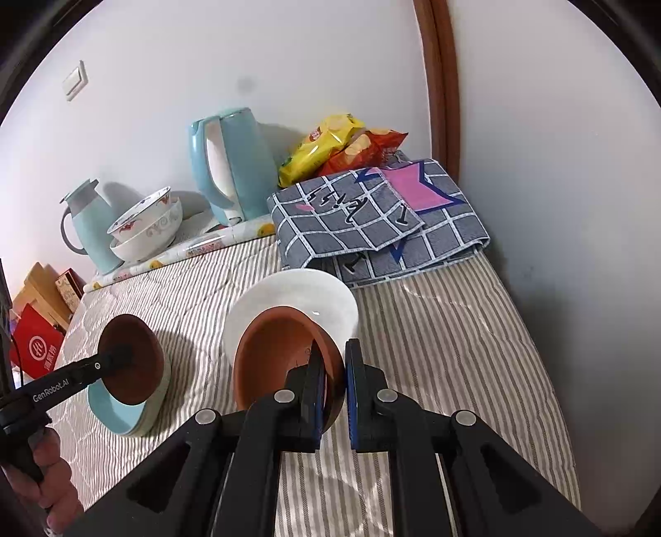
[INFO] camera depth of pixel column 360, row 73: 0.384 metres
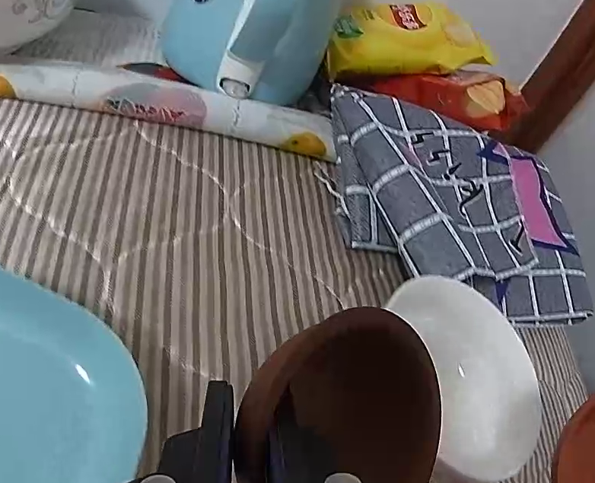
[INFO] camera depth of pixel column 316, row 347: 0.114 metres
